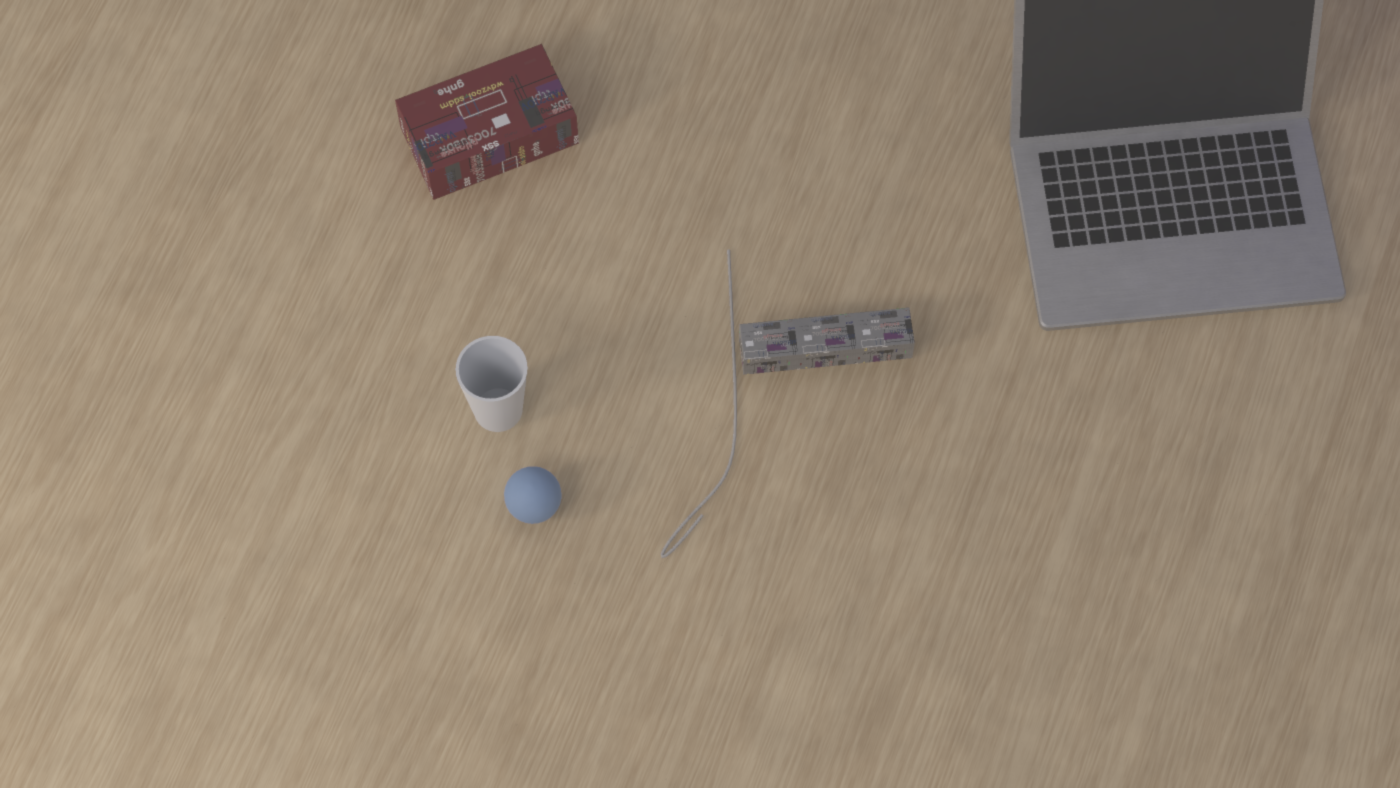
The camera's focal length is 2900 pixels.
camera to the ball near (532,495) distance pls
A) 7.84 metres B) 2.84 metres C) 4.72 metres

B

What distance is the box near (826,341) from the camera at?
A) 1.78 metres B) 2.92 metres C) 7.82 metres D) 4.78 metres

B

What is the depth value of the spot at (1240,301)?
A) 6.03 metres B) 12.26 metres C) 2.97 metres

C

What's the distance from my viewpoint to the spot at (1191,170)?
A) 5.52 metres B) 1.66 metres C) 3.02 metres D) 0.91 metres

C

